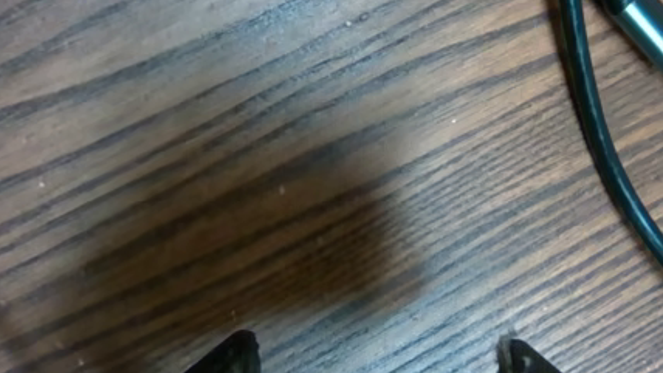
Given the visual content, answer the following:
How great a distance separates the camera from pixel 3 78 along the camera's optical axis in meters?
0.102

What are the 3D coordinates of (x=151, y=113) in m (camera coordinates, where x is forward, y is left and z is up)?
(0.106, 0.036, 0.015)

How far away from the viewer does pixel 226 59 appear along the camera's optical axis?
10.6cm

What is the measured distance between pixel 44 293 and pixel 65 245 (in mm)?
11

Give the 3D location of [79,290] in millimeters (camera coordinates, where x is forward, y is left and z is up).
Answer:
(109, 51, -21)

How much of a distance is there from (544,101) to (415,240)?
44 millimetres

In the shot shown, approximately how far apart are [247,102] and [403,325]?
0.061 meters

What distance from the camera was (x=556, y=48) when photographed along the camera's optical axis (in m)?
0.112

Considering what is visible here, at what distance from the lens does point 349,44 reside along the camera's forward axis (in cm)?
10.7

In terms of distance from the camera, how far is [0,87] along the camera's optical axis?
10.3 centimetres

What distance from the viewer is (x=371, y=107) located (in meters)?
0.109

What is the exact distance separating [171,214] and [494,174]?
0.072m

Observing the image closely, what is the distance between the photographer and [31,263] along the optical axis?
4.22 inches

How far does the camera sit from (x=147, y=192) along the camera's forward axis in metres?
0.107

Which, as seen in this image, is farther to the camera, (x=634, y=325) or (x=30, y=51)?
(x=634, y=325)

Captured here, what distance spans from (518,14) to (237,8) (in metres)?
0.061

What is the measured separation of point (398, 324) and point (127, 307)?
5.9cm

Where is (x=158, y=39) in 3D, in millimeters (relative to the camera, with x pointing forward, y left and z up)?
(104, 34, 29)

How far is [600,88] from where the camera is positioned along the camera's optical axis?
0.373ft
